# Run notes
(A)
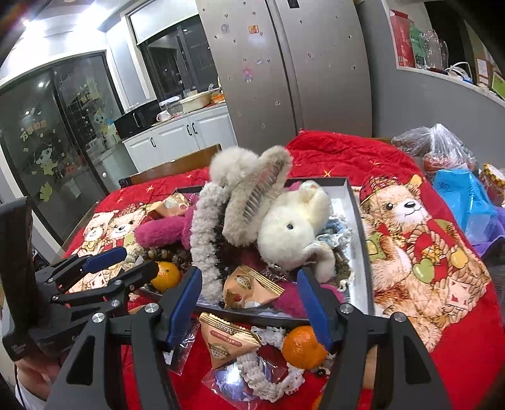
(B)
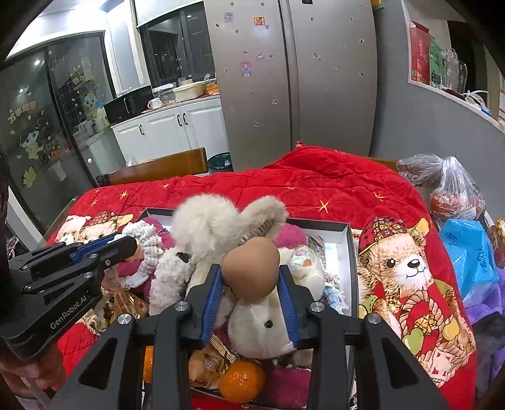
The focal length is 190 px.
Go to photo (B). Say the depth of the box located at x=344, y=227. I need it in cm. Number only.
22.3
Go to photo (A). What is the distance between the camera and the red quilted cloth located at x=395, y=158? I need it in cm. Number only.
32.2
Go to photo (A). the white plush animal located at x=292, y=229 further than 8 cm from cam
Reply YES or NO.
YES
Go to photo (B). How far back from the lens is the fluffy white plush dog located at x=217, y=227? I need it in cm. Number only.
12.7
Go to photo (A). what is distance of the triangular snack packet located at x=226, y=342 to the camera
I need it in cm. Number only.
14.2
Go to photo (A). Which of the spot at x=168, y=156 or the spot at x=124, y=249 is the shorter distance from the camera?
spot at x=124, y=249
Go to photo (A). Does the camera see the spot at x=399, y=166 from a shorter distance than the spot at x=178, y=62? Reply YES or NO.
YES
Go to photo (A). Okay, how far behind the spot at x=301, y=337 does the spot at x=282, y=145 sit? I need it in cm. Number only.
104.3
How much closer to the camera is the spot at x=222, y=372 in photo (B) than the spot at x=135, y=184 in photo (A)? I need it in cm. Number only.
52.5
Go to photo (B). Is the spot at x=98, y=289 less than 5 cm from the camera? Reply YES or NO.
NO
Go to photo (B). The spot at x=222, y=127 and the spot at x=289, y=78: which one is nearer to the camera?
spot at x=289, y=78
